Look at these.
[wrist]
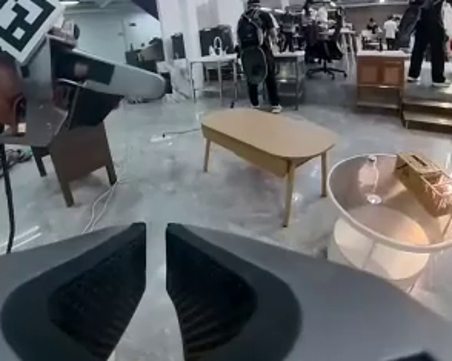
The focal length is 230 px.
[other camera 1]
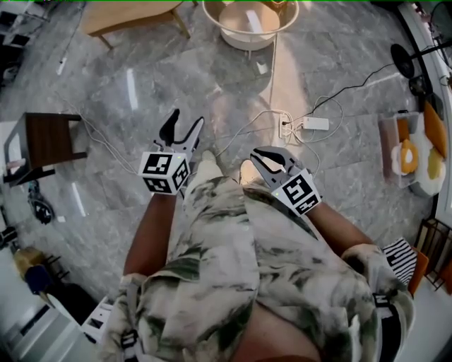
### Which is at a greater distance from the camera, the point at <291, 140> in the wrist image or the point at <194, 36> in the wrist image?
The point at <194, 36> in the wrist image.

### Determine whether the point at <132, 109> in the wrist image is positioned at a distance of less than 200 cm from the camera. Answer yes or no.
No.

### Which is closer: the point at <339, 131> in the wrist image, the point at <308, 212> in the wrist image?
The point at <308, 212> in the wrist image.

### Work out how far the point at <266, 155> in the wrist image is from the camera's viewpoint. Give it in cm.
136 cm.

